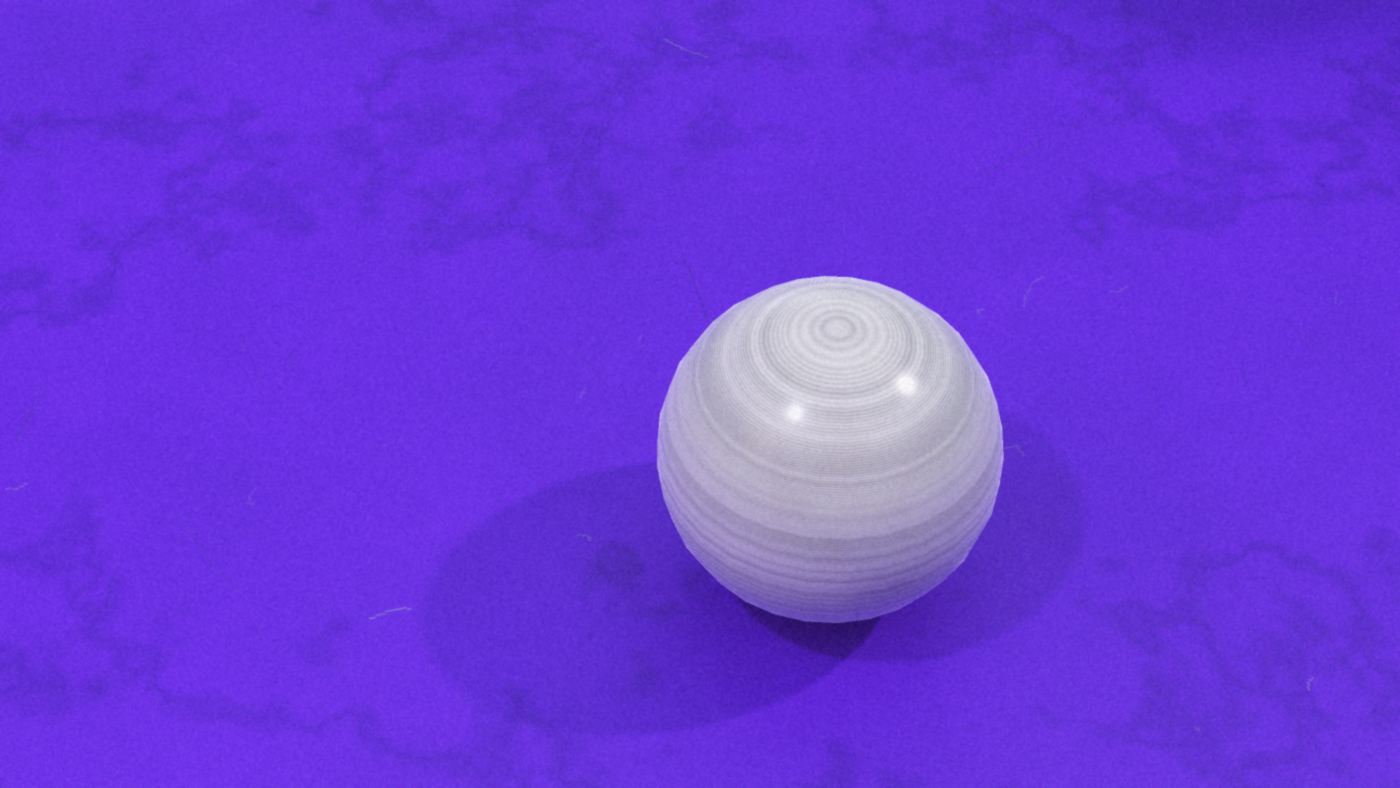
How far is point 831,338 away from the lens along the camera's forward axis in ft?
1.331

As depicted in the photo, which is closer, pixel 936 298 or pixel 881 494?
pixel 881 494

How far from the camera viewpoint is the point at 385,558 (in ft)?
1.495

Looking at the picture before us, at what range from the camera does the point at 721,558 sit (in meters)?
0.416

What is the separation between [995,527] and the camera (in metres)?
0.462

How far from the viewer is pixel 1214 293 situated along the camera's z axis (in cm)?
51.0

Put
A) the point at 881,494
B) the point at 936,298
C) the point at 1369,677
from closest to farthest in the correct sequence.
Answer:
the point at 881,494 → the point at 1369,677 → the point at 936,298

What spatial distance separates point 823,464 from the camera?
0.399m

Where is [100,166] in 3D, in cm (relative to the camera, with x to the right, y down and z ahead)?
(-14.4, -5.5, 53.7)

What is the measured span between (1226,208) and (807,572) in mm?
179

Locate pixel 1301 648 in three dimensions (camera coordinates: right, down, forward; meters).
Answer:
(0.119, 0.050, 0.442)

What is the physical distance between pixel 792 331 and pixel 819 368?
0.033 feet

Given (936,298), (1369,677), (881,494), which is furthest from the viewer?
(936,298)

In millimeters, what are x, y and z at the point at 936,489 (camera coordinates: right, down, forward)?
(43, 17, 405)

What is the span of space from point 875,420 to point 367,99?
20.8 cm

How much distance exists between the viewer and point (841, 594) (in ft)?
1.350

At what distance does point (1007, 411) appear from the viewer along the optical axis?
48.4 cm

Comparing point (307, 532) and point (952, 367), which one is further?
point (307, 532)

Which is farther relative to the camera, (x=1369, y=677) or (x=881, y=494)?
(x=1369, y=677)

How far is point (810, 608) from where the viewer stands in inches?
16.41

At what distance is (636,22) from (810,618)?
210mm

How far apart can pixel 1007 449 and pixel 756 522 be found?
92mm

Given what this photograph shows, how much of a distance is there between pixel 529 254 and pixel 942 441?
0.146 m
